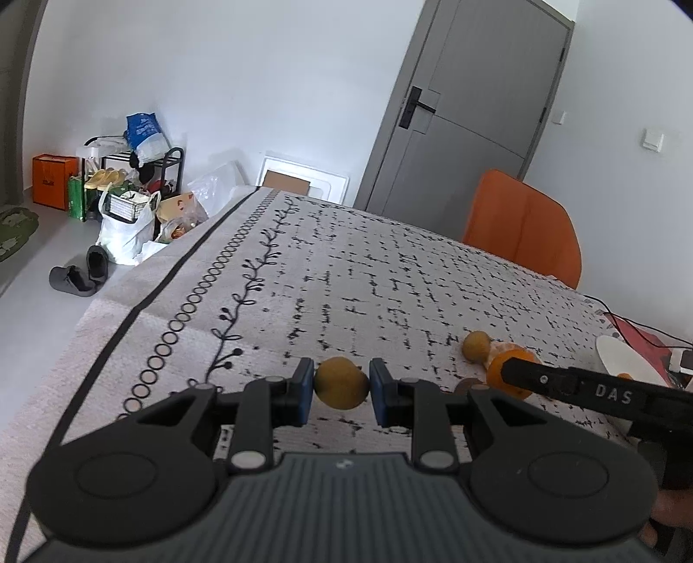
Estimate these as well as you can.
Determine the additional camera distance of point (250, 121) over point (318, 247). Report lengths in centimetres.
112.1
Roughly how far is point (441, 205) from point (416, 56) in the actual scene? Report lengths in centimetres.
84.0
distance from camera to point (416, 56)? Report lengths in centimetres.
127.7
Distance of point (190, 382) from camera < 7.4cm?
no
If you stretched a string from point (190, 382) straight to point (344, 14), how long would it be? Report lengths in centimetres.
174.9
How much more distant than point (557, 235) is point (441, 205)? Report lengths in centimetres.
89.7
